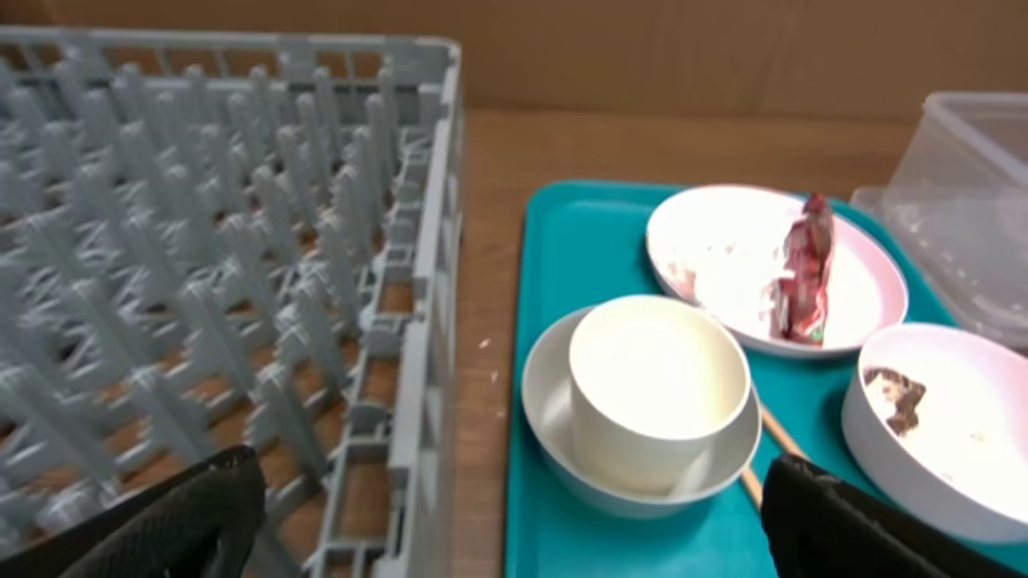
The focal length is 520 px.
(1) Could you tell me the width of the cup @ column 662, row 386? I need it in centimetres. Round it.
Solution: 7 cm, roughly.
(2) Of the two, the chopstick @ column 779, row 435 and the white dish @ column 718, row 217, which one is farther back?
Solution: Probably the white dish.
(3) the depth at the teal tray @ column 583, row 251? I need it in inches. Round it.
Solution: Its depth is about 17 in.
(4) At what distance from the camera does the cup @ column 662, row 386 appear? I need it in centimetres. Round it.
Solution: Roughly 22 cm.
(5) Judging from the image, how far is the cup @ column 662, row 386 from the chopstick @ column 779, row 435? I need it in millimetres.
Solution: Roughly 124 mm in a straight line.
